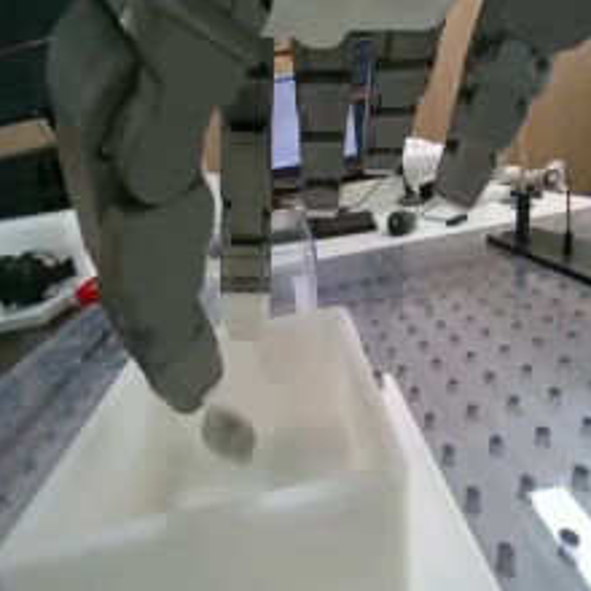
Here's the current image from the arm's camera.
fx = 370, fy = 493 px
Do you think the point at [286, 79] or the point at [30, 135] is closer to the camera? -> The point at [286, 79] is nearer the lens.
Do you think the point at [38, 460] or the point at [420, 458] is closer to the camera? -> The point at [420, 458] is nearer the lens.
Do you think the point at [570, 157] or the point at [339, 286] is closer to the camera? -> The point at [339, 286] is nearer the lens.
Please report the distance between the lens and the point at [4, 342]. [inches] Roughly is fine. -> Close to 29 inches.
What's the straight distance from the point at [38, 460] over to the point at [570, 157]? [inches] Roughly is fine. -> They're about 140 inches apart.
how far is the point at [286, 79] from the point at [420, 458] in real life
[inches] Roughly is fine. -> Around 43 inches, point to point.
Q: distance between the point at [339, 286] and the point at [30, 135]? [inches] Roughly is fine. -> Approximately 62 inches.
